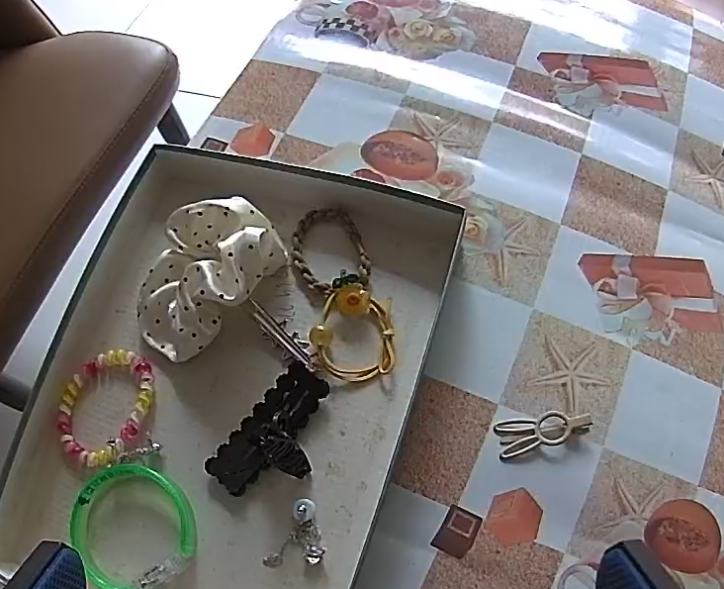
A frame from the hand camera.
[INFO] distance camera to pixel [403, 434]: 30 cm
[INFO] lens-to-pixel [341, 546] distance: 30 cm
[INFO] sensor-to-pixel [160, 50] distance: 66 cm
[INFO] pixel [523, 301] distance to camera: 36 cm
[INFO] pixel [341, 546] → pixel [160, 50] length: 60 cm
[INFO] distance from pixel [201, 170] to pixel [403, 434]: 21 cm
